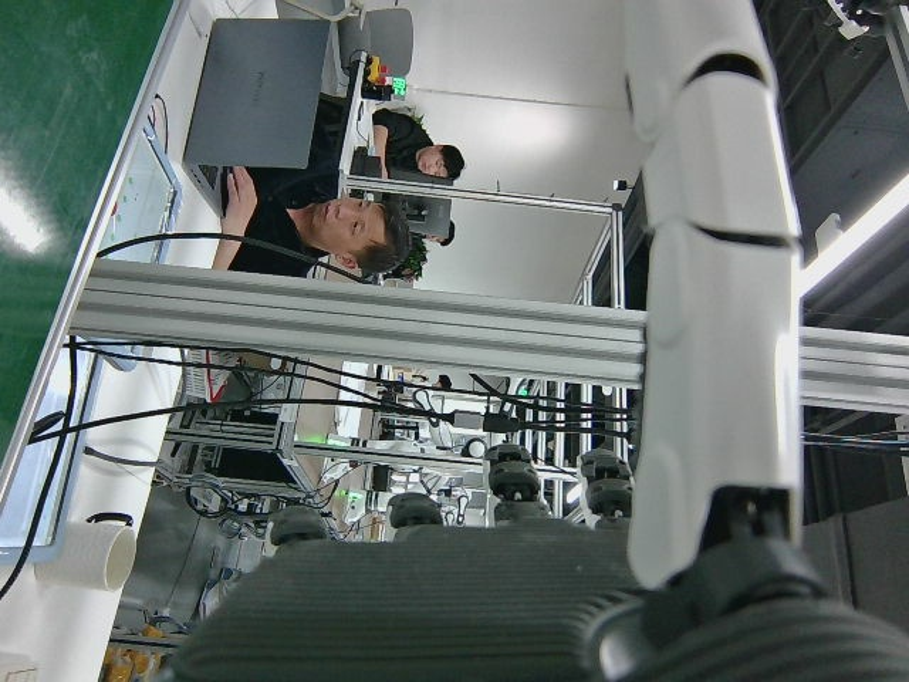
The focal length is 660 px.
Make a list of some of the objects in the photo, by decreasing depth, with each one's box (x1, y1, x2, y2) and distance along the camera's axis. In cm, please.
1. gray laptop: [183, 18, 328, 215]; 117.2 cm
2. white paper roll: [34, 521, 136, 591]; 83.5 cm
3. aluminum profile beam: [71, 261, 909, 413]; 56.8 cm

